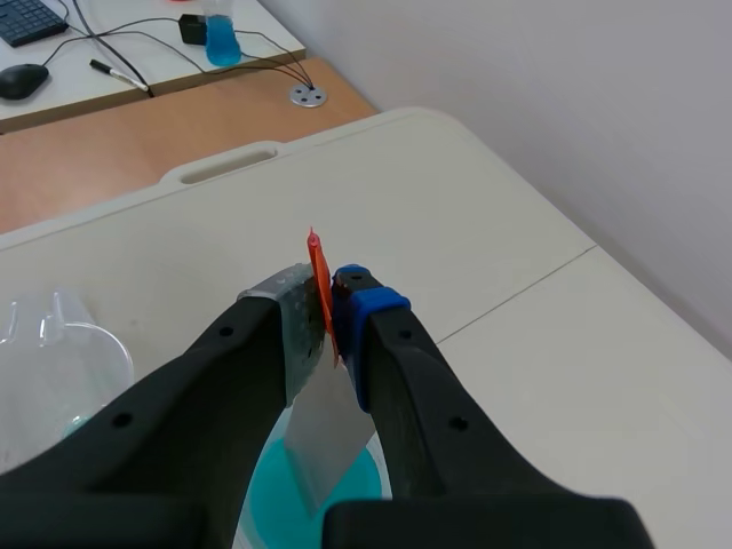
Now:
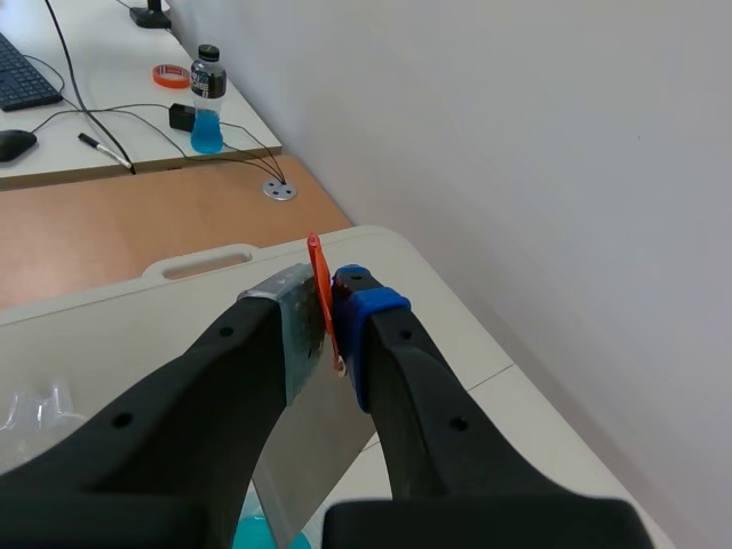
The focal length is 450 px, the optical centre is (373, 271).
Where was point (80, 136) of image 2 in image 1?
[92, 63]
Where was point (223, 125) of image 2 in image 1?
[239, 33]
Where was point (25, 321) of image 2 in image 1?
[36, 240]
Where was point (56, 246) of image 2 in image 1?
[83, 179]
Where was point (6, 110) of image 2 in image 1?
[14, 45]
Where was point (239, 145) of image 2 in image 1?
[259, 53]
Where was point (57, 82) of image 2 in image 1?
[61, 10]
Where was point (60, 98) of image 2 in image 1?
[65, 26]
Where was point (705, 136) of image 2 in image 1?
out of view
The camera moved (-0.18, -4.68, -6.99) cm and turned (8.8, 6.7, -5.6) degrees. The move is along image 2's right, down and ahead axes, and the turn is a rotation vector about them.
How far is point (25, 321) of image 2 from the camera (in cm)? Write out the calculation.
In image 1: (36, 240)
Lens distortion: small
With the camera's turn undone = (36, 240) rotated by (-8.8, -6.7, 5.6) degrees = (-51, 271)
Shift in x = -51 - 25 = -76 px
Pixels from centre = -51 - 373 = -424 px
Depth = (focal length * move right - pixels from centre * move ahead) / shift = (450 * (-0.18) - (-424) * (-6.99)) / (-76) = (-81 - 2963.76) / (-76) = -3044.76 / (-76) = 40.1 cm
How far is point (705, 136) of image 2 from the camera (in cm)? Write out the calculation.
In image 1: out of view, so can't triangulate
Depth: about 44.5 cm
